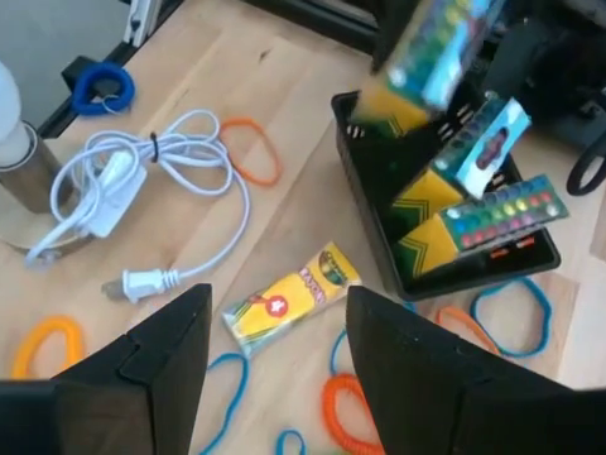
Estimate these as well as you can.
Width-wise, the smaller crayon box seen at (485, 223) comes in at 28 mm.
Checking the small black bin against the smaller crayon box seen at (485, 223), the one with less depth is the smaller crayon box.
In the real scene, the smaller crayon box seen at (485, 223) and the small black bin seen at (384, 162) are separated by 121 mm, point to point.
